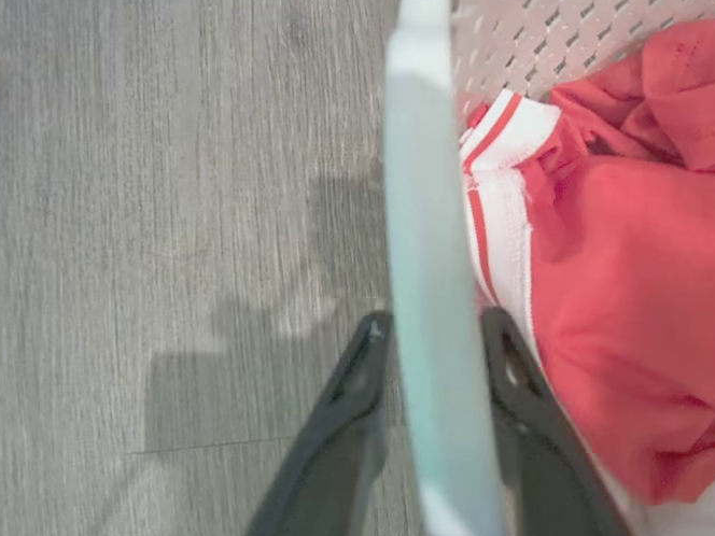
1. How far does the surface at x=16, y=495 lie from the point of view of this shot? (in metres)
0.240
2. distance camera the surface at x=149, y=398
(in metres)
0.238
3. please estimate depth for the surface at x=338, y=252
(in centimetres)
23.5
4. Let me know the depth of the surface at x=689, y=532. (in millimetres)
166
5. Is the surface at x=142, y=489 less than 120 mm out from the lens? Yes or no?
no
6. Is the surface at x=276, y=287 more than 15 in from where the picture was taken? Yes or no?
no
